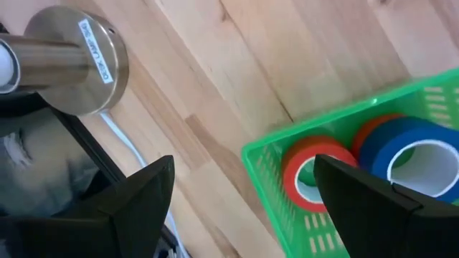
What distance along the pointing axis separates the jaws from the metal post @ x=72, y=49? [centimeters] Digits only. 11.2
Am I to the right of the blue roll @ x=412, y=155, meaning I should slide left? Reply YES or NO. NO
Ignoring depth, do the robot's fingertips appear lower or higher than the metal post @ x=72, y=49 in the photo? lower
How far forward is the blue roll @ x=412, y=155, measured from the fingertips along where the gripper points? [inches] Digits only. 2.9
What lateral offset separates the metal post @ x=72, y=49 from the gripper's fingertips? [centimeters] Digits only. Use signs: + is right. -14.4
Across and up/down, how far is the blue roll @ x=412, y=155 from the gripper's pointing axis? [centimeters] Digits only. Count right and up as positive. 13.9, -3.1
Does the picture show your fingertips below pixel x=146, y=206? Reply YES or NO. NO
